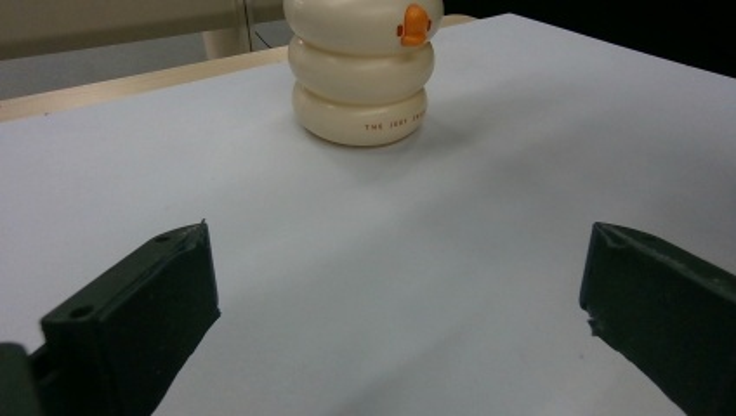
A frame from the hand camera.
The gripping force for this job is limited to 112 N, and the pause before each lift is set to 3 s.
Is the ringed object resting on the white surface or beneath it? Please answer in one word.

On

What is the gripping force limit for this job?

112 N

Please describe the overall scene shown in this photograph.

A cream-coloured object made of stacked, rounded rings with a small orange feature stands towards the back of a plain white surface. Two dark gripper jaws extend into view from the left and right edges. The surface between the jaws is empty.

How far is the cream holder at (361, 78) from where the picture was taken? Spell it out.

twenty-four centimetres

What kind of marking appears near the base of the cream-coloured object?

Small printed lettering

